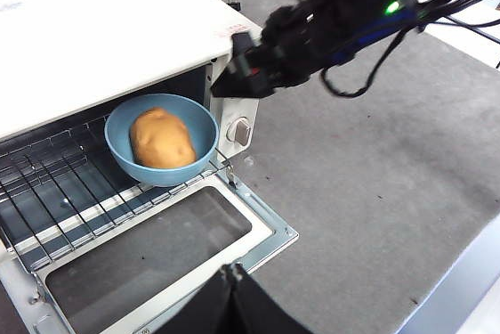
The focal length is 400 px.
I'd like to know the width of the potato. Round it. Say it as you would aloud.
seven centimetres

